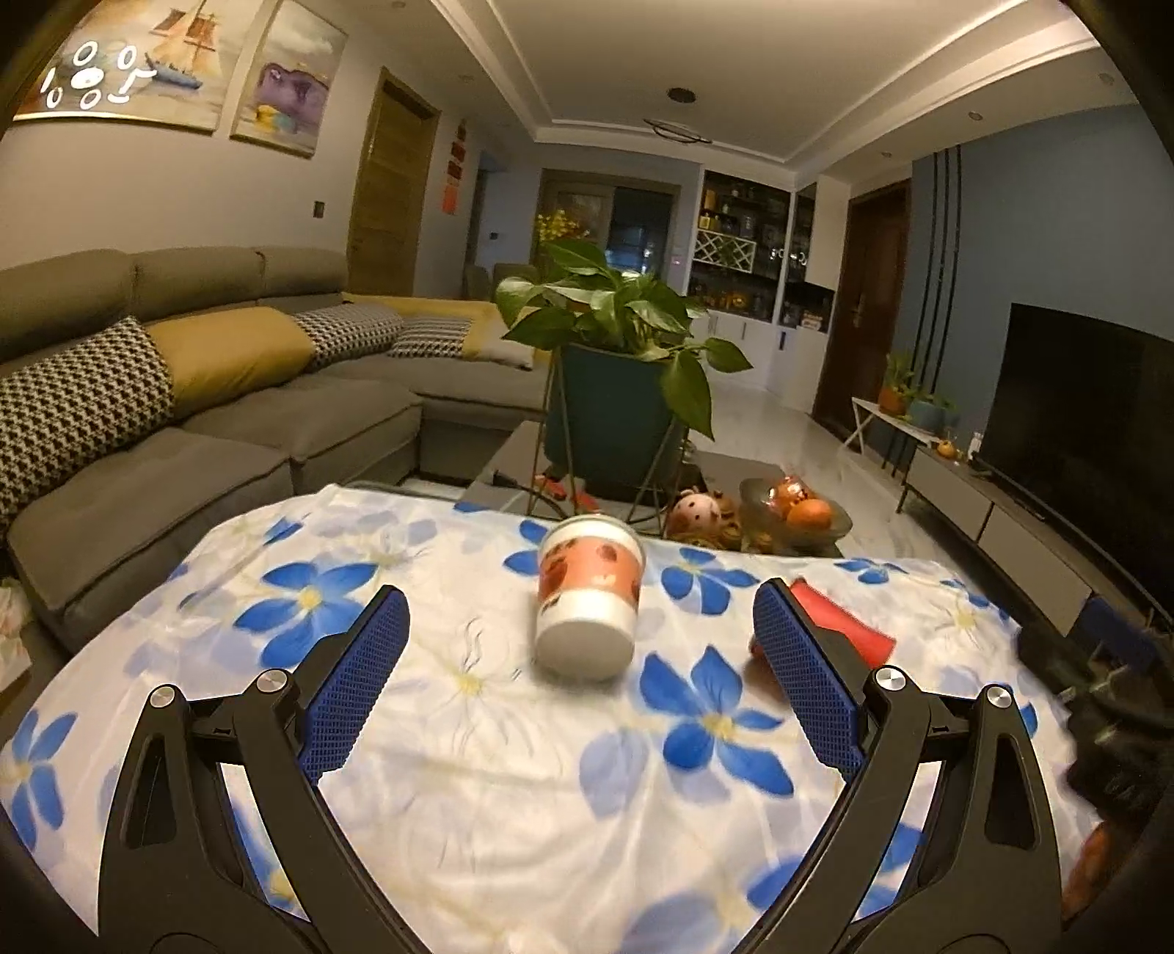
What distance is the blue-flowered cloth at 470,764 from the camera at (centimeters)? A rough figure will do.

16

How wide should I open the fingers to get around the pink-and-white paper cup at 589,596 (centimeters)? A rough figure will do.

6

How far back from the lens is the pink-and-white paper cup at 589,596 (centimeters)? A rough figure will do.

23

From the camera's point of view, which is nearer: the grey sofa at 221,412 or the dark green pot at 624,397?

dark green pot

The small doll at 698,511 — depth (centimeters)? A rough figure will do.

62

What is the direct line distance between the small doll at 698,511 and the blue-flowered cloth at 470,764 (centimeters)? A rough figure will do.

51

